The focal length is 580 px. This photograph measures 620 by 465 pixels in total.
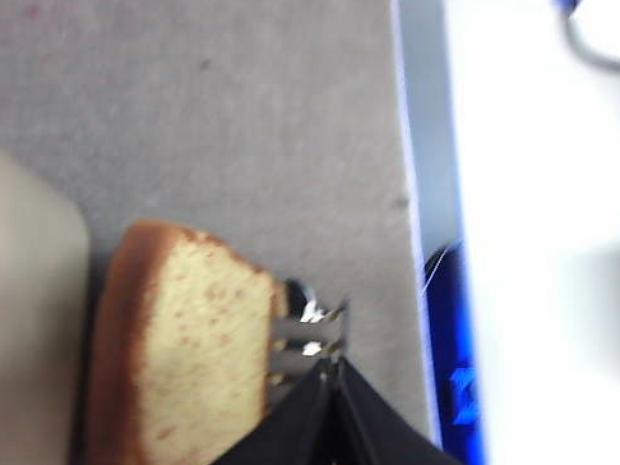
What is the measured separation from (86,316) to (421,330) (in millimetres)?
189

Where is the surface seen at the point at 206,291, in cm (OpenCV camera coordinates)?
(-4.4, 2.5, 24.6)

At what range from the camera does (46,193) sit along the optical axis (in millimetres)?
306

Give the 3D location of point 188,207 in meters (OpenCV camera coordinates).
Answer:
(-0.075, -0.015, 0.363)

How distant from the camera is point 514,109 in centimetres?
36.4

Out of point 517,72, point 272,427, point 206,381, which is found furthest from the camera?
point 517,72

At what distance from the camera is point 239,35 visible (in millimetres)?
401

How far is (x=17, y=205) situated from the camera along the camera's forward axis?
270 mm

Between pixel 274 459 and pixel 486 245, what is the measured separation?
278 millimetres

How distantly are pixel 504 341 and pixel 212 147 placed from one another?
0.21m

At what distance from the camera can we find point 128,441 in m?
0.20

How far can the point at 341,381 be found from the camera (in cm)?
11.5

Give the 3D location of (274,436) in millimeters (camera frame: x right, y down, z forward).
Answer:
(-6, 33, 92)

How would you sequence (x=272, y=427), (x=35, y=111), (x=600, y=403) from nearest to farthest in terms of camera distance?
(x=272, y=427) < (x=600, y=403) < (x=35, y=111)

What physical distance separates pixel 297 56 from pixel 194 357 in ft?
0.76

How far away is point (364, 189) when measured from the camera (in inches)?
13.98

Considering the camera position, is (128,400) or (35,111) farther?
(35,111)

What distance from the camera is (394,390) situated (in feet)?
1.03

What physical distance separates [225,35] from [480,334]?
10.13 inches

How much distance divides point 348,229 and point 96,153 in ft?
0.56

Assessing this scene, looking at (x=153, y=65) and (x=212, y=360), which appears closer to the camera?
(x=212, y=360)

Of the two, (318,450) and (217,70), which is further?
(217,70)

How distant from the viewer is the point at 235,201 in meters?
0.36
